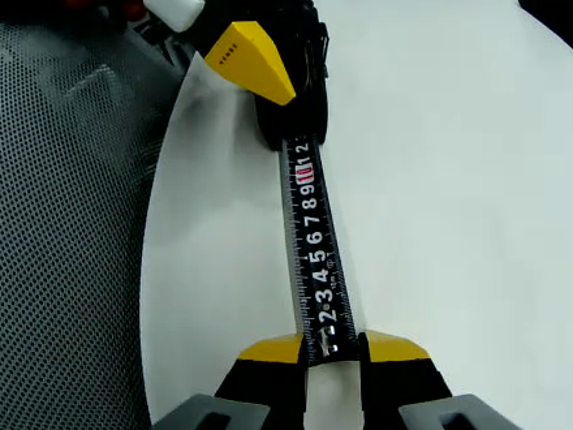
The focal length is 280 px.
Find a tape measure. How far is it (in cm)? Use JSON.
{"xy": [324, 314], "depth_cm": 11.9}
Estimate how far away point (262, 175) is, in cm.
17.4
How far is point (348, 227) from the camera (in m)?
0.153
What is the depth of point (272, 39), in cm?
12.9
